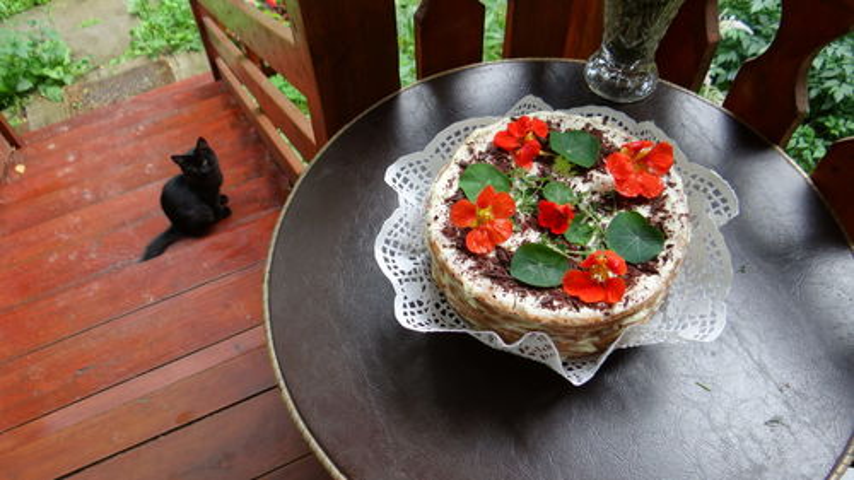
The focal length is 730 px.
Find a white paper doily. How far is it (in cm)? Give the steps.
Position in the image: (672, 318)
Opposite edges: (378, 236), (730, 267)
Apparent size = √((730 - 378)² + (267 - 236)²) = 353 px
Real size ≈ 35.9 cm
Distance = focal length × real size / apparent size = 730 × 35.9 / 353 = 74.2 cm
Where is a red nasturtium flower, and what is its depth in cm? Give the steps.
Position in the image: (485, 219)
Opposite edges: (467, 246), (504, 193)
Apparent size = √((504 - 467)² + (246 - 193)²) = 65 px
Real size ≈ 6.4 cm
Distance = focal length × real size / apparent size = 730 × 6.4 / 65 = 71.9 cm
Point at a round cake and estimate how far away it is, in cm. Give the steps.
Position in the image: (559, 228)
Opposite edges: (429, 231), (689, 228)
Apparent size = √((689 - 429)² + (231 - 228)²) = 260 px
Real size ≈ 25.5 cm
Distance = focal length × real size / apparent size = 730 × 25.5 / 260 = 71.6 cm
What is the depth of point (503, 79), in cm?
93.4
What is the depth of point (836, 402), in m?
0.68
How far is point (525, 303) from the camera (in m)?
0.68
